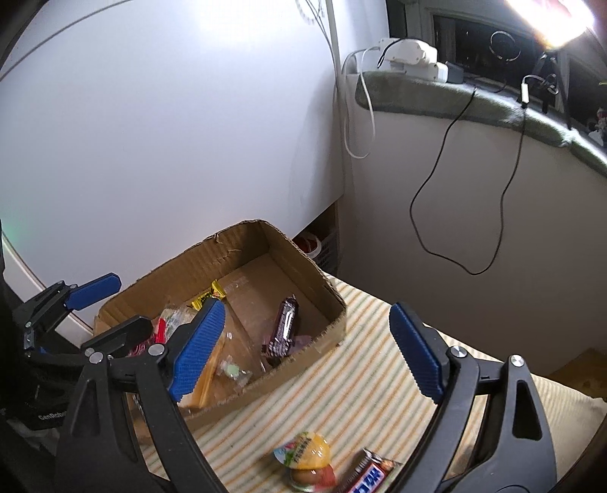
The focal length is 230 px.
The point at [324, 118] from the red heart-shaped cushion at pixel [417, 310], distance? no red heart-shaped cushion in this image
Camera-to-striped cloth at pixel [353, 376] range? about 18.8 cm
